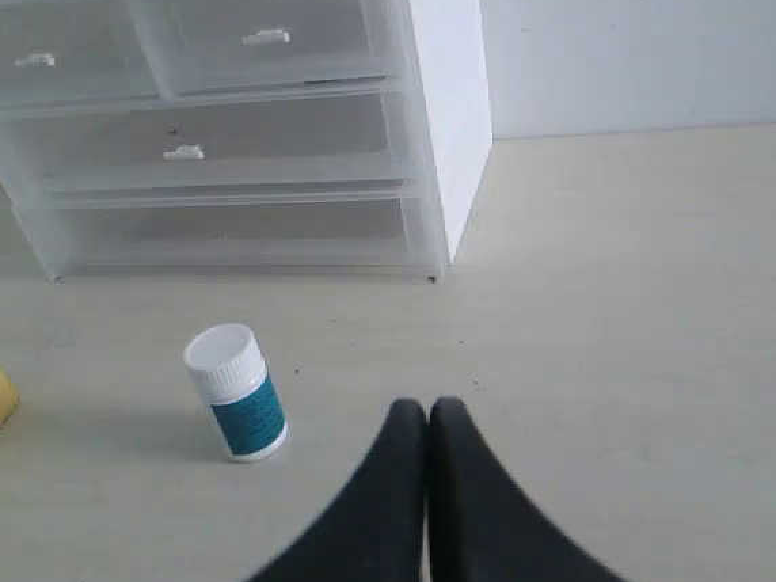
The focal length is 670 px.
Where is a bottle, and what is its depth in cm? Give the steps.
Position in the image: (235, 394)
Edges: (208, 328), (270, 452)
Size in the image = √((270 − 208)² + (452 − 328)²) = 139 px
True size ≈ 7.7 cm
Distance = focal length × true size / size in the image = 670 × 7.7 / 139 = 37.1 cm
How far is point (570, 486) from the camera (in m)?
0.323
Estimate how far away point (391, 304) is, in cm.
47.5
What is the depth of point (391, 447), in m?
0.099
